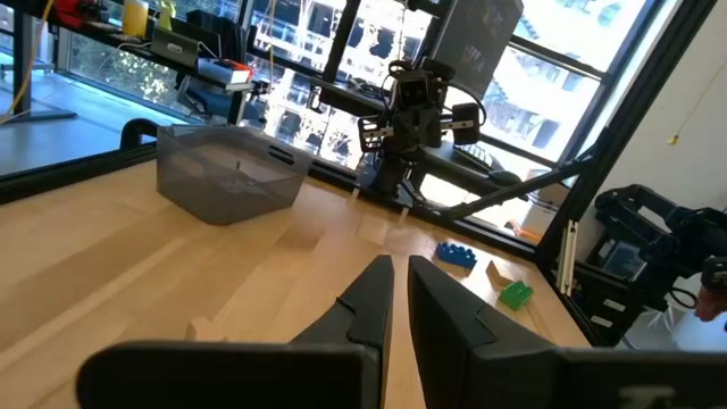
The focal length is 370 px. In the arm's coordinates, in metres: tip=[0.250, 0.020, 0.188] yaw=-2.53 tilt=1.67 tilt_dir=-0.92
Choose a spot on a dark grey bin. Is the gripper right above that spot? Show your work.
Dark grey bin: at (231, 172)
Where the gripper would land: below the image
Error right in the image ≈ -0.162 m
Error up in the image ≈ 0.352 m
Image right, in the arm's axes = (cos(yaw), sin(yaw)) = (cos(-2.53), sin(-2.53)) = (-0.819, -0.574)
Image up, in the arm's axes = (-sin(yaw), cos(yaw)) = (0.574, -0.819)
Move = error right · image right + error up · image up = -0.162 · (-0.819, -0.574) + 0.352 · (0.574, -0.819) = (0.335, -0.195) m
Goal = tip + move = (0.250, 0.020) + (0.335, -0.195) = (0.585, -0.175) m
Length of the move = √(0.335² + (-0.195)²) = 0.388 m
Lined up (within 0.02 m)? 0.388 ≥ 0.02, so no
